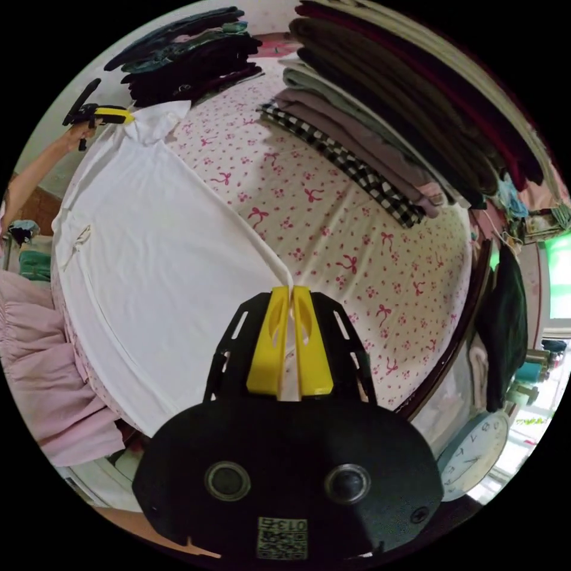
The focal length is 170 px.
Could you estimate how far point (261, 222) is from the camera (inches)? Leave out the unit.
9.9
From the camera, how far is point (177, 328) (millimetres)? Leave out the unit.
229
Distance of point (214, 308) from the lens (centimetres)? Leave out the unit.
23.7
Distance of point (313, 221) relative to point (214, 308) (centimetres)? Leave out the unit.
20.7
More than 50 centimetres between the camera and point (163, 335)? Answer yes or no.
no
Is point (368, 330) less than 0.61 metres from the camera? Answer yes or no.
yes
